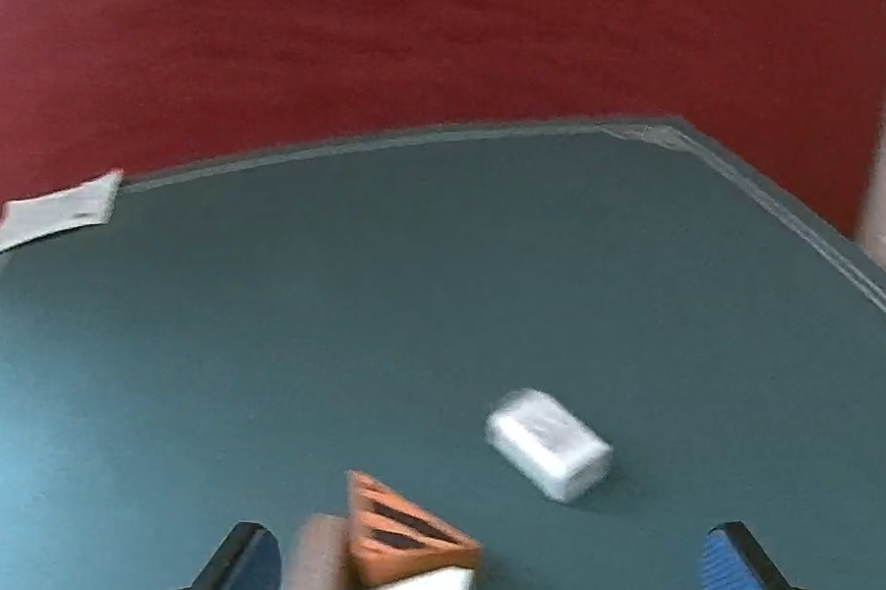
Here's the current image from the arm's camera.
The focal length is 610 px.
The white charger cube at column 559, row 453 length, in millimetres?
Approx. 52 millimetres

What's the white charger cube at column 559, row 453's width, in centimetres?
Approx. 3 centimetres

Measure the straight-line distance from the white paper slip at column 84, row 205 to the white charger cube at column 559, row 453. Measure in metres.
Approx. 0.52 metres

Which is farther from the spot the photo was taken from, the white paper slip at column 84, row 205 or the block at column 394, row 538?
The white paper slip

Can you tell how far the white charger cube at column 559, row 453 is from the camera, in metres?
Approx. 0.25 metres

